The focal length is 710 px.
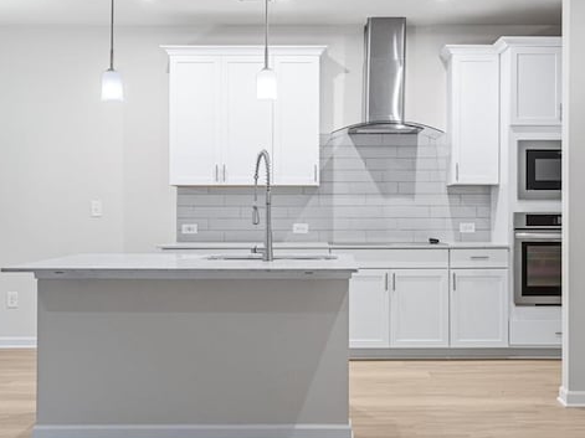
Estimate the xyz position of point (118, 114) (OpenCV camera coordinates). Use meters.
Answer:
(-1.44, -0.87, 6.00)

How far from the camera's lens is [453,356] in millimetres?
5378

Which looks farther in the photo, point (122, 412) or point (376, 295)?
point (376, 295)

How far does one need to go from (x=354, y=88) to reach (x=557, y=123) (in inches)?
64.4

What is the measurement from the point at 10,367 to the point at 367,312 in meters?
2.59

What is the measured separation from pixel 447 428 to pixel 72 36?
4.40m

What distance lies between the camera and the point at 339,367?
11.0 feet

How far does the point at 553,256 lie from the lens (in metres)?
5.29

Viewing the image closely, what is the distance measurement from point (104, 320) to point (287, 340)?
34.2 inches

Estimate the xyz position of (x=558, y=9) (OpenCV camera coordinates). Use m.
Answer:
(2.05, -1.62, 5.42)

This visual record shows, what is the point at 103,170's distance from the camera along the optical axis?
6003mm

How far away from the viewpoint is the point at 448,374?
488 cm

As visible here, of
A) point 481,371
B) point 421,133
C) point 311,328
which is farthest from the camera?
point 421,133

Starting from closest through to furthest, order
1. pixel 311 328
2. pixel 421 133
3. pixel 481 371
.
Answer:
pixel 311 328 < pixel 481 371 < pixel 421 133

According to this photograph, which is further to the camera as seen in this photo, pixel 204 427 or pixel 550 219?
pixel 550 219

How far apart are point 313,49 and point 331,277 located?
9.11ft

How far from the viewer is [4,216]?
605 cm

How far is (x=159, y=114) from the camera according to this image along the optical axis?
5.99 m

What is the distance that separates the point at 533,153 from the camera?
5344mm

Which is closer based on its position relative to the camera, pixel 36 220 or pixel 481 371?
pixel 481 371

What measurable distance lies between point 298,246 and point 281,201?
0.66 metres

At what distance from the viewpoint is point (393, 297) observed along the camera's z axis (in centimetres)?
532

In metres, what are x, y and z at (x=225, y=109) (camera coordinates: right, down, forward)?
(-0.52, -0.85, 5.59)
